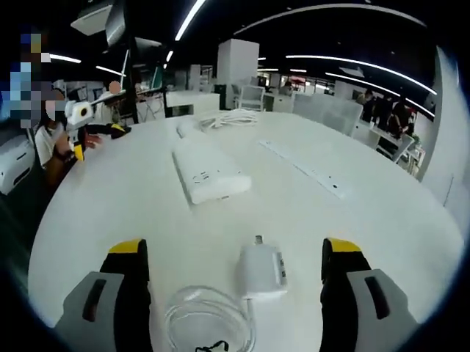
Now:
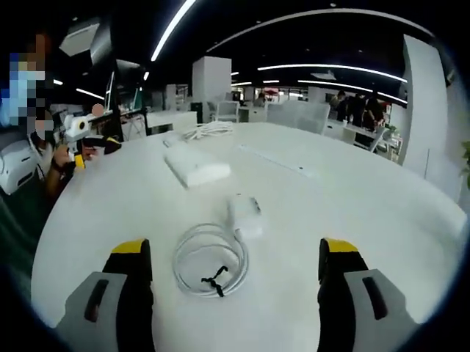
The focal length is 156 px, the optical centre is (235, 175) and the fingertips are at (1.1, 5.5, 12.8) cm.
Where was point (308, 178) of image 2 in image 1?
[340, 200]
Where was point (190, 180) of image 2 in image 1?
[197, 197]
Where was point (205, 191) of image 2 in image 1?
[217, 208]
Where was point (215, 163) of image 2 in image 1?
[233, 175]
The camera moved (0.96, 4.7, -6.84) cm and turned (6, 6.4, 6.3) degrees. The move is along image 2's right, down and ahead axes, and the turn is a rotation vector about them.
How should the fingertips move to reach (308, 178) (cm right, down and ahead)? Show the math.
Same point in image 1: (340, 200)
Lens distortion: too large to triangulate
Depth: about 31.9 cm
Right of the camera: about 16.3 cm
Down from the camera: about 0.7 cm
From the fingertips = (right, down, depth) - fingertips = (16.3, 0.7, 31.9) - (1.1, 5.5, 12.8) = (15.2, -4.8, 19.1) cm
Between the fingers? no
